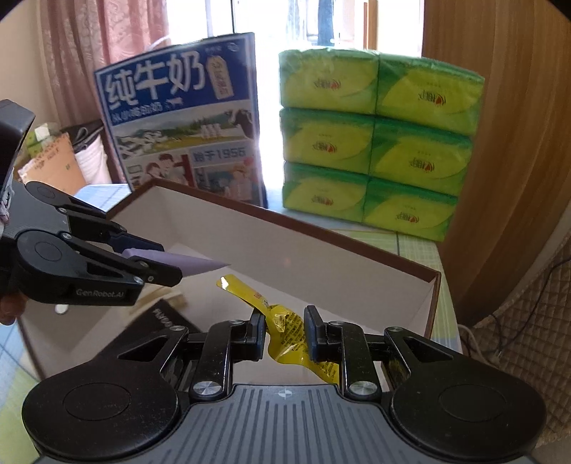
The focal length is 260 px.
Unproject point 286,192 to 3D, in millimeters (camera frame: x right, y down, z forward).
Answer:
(3, -86, 415)

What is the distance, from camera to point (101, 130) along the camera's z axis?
1157mm

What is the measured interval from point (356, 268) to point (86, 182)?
151.3cm

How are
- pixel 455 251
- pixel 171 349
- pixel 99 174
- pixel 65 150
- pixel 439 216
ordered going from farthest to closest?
pixel 99 174
pixel 65 150
pixel 455 251
pixel 439 216
pixel 171 349

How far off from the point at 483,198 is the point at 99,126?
172.3 cm

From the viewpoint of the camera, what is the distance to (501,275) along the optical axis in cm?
57.0

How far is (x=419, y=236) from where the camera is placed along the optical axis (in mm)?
367

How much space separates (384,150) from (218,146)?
227 millimetres

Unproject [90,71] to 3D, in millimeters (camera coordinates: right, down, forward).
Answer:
(-1091, -984, 946)

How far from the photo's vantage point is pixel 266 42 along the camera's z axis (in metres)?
1.234

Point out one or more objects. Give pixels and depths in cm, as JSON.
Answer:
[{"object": "tissue packs", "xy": [375, 142], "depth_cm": 31.1}, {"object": "box", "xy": [321, 250], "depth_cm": 23.7}]

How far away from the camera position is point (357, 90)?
27.8 cm

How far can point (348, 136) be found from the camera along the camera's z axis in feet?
1.053

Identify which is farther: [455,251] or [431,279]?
[455,251]

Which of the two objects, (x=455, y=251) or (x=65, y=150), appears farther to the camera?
(x=65, y=150)

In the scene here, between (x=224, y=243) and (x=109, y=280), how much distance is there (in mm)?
195

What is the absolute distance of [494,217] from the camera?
1.503 feet

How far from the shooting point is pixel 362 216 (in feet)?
1.275
